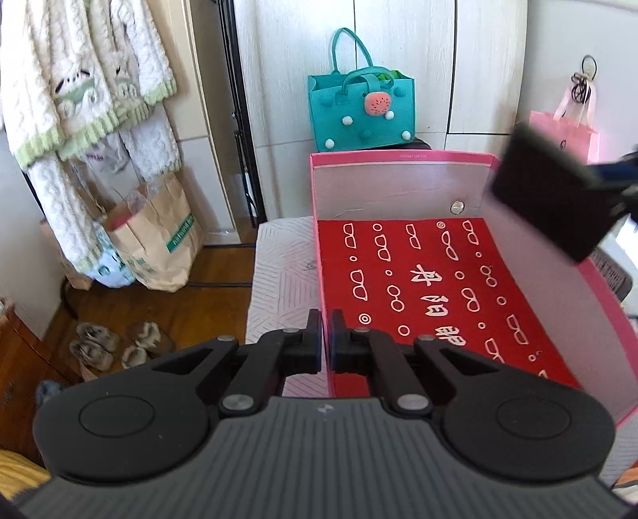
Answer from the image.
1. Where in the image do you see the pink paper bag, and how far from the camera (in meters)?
(566, 132), 0.659 m
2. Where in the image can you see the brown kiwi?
Not found.
